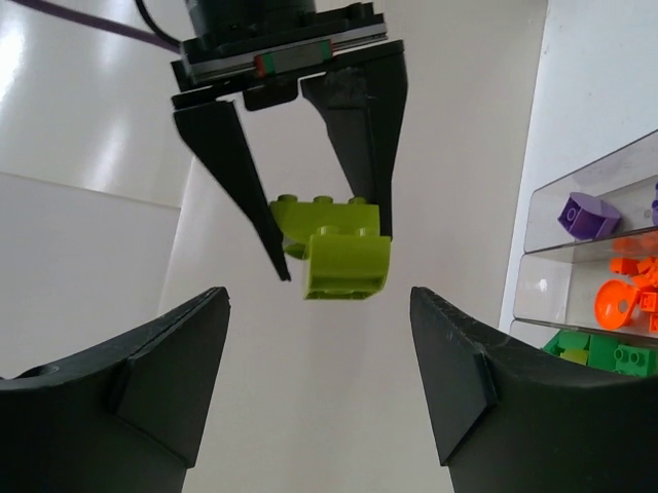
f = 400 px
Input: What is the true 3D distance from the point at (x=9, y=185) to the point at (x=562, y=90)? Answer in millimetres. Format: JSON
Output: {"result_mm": 932}
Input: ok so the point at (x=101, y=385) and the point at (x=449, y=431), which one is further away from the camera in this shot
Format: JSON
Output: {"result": "point at (x=449, y=431)"}
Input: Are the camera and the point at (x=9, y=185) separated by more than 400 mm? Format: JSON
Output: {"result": true}
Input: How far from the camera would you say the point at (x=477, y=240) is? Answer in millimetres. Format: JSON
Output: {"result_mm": 662}
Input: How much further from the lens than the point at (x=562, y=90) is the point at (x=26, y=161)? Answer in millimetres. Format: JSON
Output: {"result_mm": 146}
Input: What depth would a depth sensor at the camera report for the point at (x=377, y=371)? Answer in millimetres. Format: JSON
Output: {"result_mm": 639}
